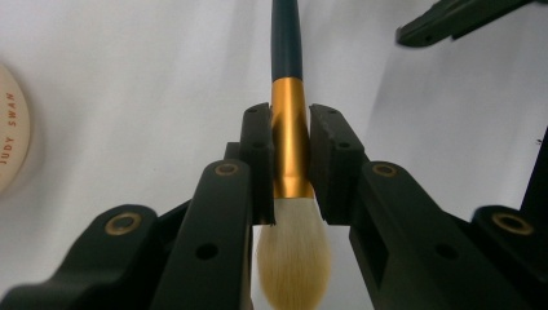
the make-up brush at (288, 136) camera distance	10.1 cm
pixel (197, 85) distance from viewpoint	16.9 cm
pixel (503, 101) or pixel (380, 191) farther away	pixel (503, 101)
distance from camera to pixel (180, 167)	16.7 cm
